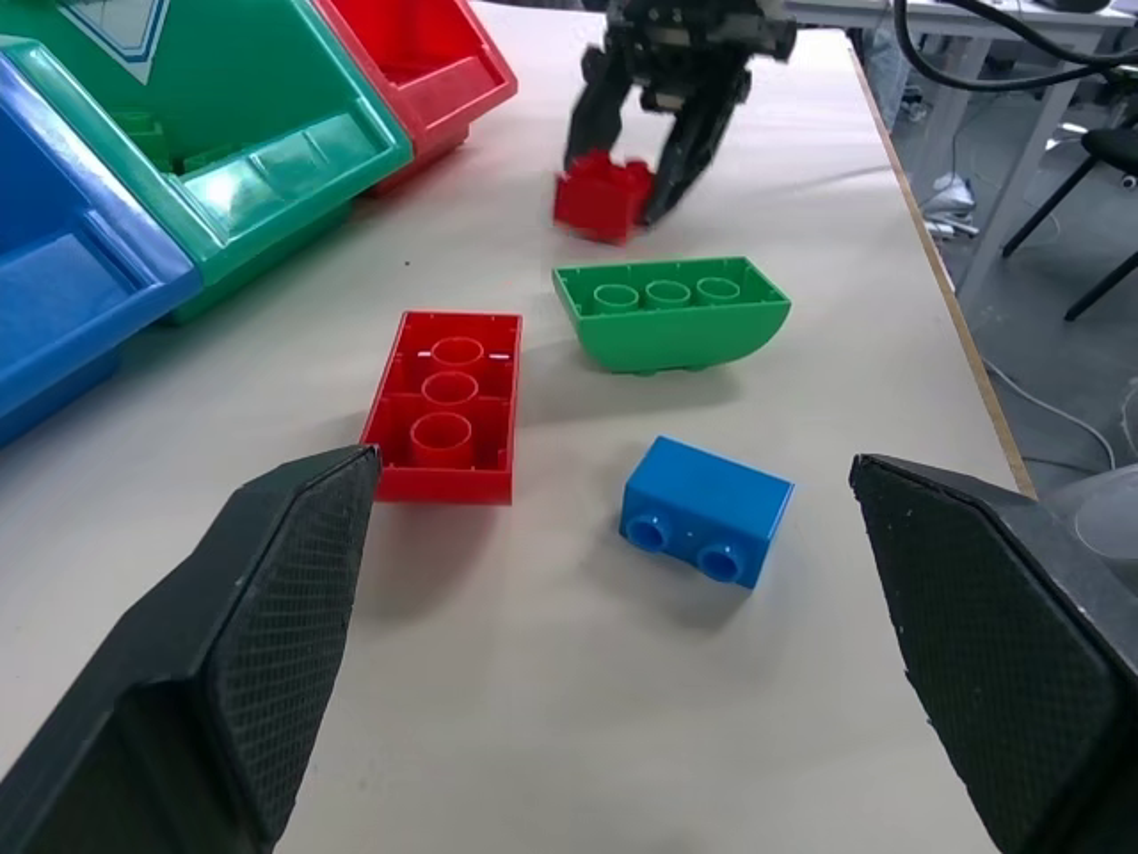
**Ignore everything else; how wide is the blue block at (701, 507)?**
0.031 m.

